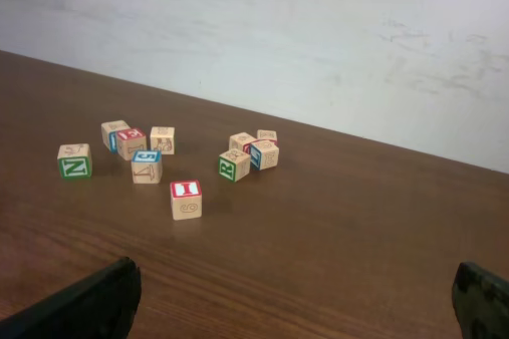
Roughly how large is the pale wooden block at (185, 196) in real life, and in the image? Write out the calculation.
Real size: about 3.9 cm
Endpoints: (185, 182), (187, 218)
Size in the image = sqrt((187 - 185)^2 + (218 - 182)^2) = 36 px
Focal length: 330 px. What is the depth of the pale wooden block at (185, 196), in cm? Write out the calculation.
Depth = focal length * real size / size in the image = 330 * 3.9 / 36 = 35.8 cm
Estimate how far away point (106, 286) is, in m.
0.078
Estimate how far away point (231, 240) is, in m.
0.338
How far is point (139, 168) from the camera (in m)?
0.384
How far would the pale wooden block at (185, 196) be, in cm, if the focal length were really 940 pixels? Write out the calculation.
Depth = focal length * real size / size in the image = 940 * 3.9 / 36 = 101.8 cm
